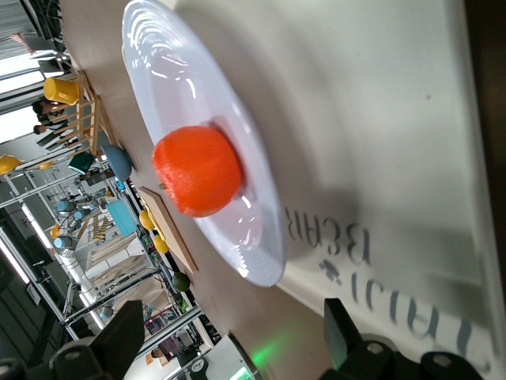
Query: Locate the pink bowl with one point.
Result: This photo doesn't show any pink bowl.
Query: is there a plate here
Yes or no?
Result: Yes.
